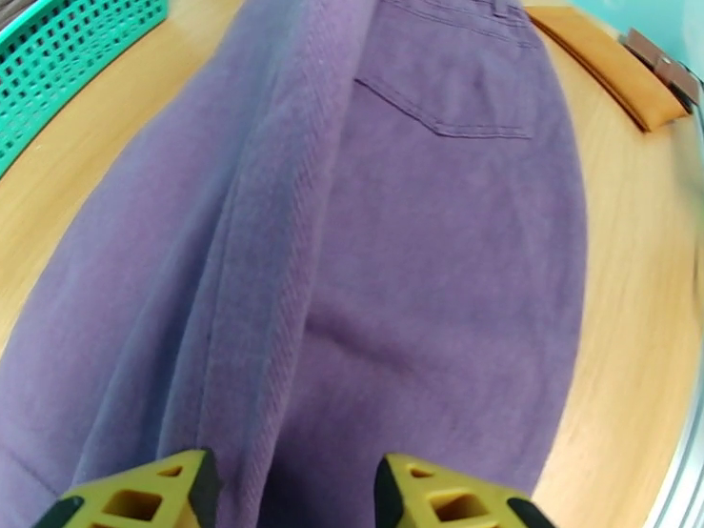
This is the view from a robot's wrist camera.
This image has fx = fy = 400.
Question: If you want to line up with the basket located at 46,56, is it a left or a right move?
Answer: left

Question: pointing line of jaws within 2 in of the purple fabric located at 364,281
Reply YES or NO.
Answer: YES

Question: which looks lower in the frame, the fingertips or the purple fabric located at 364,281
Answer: the fingertips

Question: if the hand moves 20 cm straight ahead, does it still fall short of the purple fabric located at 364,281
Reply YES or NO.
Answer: NO

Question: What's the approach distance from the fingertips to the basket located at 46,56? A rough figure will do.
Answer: 22 cm

